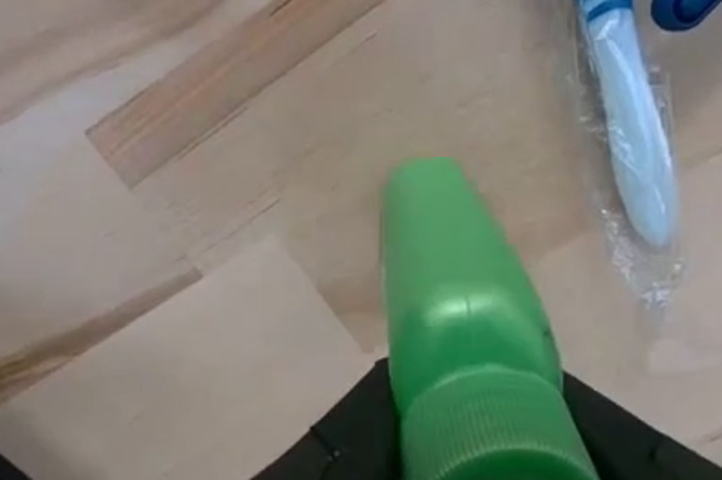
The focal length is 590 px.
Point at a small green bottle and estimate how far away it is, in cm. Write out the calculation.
Location: (450, 300)
Opposite edges: (392, 383), (560, 363)
Size in the image = √((560 - 392)² + (383 - 363)²) = 169 px
True size ≈ 2.4 cm
Depth = focal length · true size / size in the image = 590 · 2.4 / 169 = 8.4 cm
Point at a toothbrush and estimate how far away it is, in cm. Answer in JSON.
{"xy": [624, 117], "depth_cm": 14.4}
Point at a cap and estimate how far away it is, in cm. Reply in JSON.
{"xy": [410, 433], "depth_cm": 7.4}
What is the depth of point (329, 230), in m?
0.155
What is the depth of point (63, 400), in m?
0.168
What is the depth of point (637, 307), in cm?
17.4
